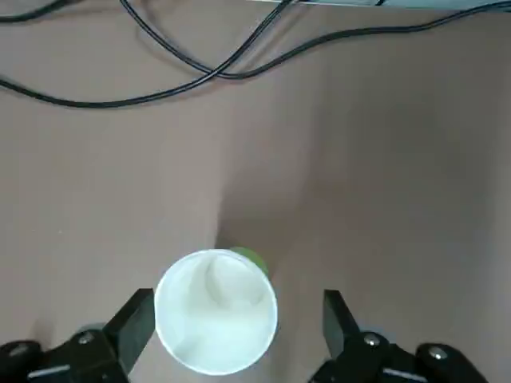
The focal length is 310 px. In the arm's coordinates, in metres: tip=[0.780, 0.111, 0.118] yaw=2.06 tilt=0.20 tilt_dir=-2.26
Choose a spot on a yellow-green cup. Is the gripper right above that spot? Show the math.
Yellow-green cup: pixel (215, 310)
Where the gripper would land: (258, 263)
Error right in the image ≈ -0.034 m
Error up in the image ≈ -0.035 m
Image right, in the arm's axes = (cos(yaw), sin(yaw)) = (cos(2.06), sin(2.06)) = (-0.470, 0.883)
Image up, in the arm's axes = (-sin(yaw), cos(yaw)) = (-0.883, -0.470)
Move = error right × image right + error up × image up = -0.034 × (-0.470, 0.883) + (-0.035) × (-0.883, -0.470) = (0.047, -0.014) m
New position = tip + move = (0.780, 0.111) + (0.047, -0.014) = (0.827, 0.097) m
Length of the move = √(0.047² + (-0.014)²) = 0.049 m
Lined up (within 0.02 m)? 0.049 ≥ 0.02, so no
